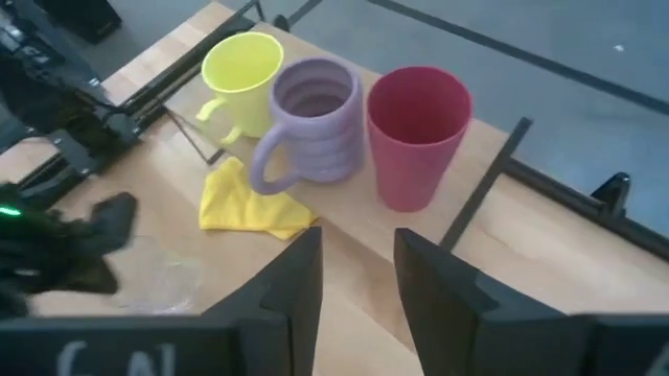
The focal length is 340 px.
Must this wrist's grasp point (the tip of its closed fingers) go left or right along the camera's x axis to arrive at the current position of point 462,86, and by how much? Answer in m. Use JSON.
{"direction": "right", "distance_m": 0.082}

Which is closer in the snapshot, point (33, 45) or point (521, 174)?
point (521, 174)

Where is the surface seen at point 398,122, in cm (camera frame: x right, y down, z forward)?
(5.4, -5.7, 29.3)

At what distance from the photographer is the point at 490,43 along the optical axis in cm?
177.9

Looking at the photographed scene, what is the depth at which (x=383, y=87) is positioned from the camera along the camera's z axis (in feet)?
0.86

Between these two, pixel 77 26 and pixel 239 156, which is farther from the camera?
pixel 77 26

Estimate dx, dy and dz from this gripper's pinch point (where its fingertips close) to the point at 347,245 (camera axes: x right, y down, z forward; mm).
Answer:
(6, 63, 382)

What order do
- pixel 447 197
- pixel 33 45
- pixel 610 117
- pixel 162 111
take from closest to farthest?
pixel 447 197 → pixel 162 111 → pixel 610 117 → pixel 33 45

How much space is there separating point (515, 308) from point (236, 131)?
374 millimetres

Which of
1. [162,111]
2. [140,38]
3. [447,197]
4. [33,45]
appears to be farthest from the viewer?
[140,38]

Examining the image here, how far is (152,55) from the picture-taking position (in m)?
0.74

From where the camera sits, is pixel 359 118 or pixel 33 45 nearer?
pixel 359 118

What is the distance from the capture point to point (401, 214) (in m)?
0.34

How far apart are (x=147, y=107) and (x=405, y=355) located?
2.031 ft

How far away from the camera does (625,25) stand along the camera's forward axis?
171.4cm

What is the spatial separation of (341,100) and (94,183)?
1.671ft

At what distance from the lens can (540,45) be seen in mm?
1730

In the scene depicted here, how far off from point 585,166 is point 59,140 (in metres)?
1.69

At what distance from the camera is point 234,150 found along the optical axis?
394 millimetres

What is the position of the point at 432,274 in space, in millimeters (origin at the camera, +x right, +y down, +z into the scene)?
(22, 20, 78)

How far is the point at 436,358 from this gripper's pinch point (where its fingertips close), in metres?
0.04

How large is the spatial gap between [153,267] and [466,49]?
1.81 m

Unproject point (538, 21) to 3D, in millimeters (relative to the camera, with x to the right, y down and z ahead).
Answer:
(1089, -899, 1815)

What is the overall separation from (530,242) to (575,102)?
1.43 metres

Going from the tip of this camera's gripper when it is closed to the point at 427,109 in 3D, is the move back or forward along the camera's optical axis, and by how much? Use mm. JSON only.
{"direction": "forward", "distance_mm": 172}

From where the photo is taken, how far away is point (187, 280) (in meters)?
0.49

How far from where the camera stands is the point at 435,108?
277 millimetres
